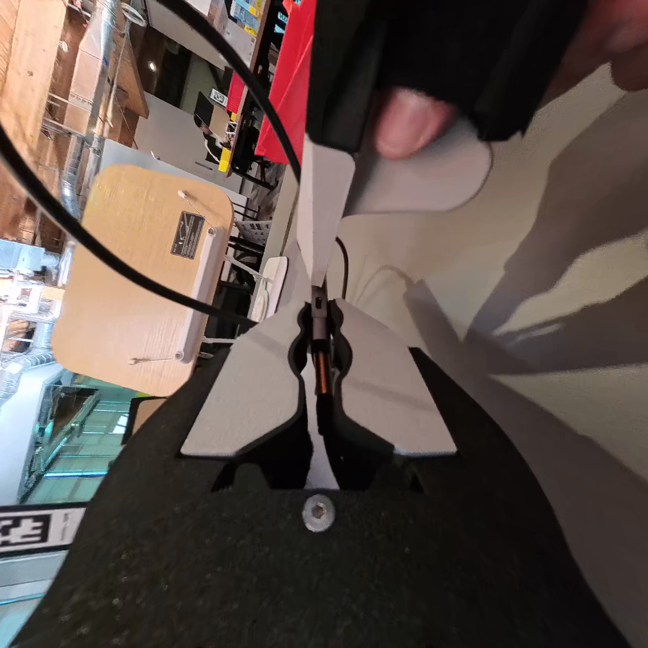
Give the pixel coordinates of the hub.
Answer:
(317, 303)

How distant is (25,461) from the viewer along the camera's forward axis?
412.1 cm

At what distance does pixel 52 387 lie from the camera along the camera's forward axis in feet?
15.072

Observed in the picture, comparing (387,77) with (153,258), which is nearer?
(387,77)

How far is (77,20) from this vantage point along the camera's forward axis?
405.0 cm

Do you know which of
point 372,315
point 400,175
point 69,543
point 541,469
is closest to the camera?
point 400,175

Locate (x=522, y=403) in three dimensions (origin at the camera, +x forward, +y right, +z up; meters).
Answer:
(0.122, 0.089, -0.036)

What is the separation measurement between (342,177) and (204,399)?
75 mm

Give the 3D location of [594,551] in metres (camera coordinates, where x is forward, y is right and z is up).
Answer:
(0.094, 0.093, -0.078)

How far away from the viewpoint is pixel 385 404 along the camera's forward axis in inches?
2.93

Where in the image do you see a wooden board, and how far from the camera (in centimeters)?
(143, 243), 42.8 centimeters

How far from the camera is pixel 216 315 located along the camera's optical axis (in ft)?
0.389

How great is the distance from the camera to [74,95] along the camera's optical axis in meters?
3.905

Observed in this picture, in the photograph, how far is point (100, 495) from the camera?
55 millimetres

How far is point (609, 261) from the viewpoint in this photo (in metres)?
0.107

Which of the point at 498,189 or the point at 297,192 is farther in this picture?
the point at 297,192

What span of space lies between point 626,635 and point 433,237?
0.191 m

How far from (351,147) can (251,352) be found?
68 mm

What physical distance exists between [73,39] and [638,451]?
707.2 centimetres
